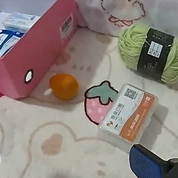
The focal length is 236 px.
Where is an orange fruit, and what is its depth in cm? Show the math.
Location: (64, 86)
Opposite edges: (49, 87), (78, 87)
Size in the image = 78 - 49 = 29 px
Actual size ≈ 4.8 cm
Depth = focal length · actual size / size in the image = 236 · 4.8 / 29 = 39.1 cm
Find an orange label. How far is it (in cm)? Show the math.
Location: (132, 119)
Opposite edges: (113, 104), (148, 124)
Size in the image = √((148 - 113)² + (124 - 104)²) = 40 px
Actual size ≈ 5.6 cm
Depth = focal length · actual size / size in the image = 236 · 5.6 / 40 = 33.0 cm
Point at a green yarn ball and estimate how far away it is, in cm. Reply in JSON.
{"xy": [155, 54], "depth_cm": 33.2}
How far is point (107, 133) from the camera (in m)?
0.310
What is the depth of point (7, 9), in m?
0.537
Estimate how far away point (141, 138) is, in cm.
32.0
